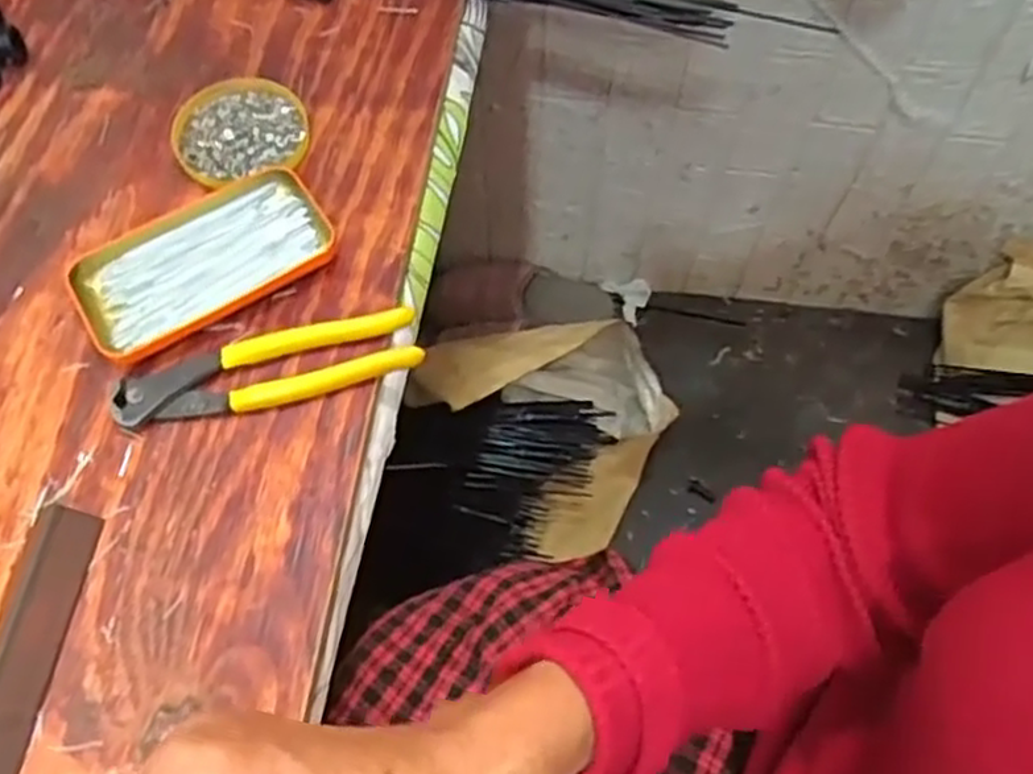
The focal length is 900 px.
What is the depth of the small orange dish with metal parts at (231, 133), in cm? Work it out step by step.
Edges: (170, 133), (310, 133)
Real size parallel to the image plane ≈ 8.9 cm
Size in the image = 310 − 170 = 140 px
Distance from the camera = focal length × real size / size in the image = 900 × 8.9 / 140 = 57.2 cm
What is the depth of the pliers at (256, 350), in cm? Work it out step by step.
Edges: (113, 418), (413, 306)
Real size parallel to the image plane ≈ 17.4 cm
Size in the image = √((413 − 113)² + (418 − 306)²) = 320 px
Distance from the camera = focal length × real size / size in the image = 900 × 17.4 / 320 = 48.9 cm
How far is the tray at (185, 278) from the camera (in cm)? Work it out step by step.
Edges: (84, 323), (319, 205)
Real size parallel to the image plane ≈ 15.1 cm
Size in the image = √((319 − 84)² + (323 − 205)²) = 263 px
Distance from the camera = focal length × real size / size in the image = 900 × 15.1 / 263 = 51.7 cm
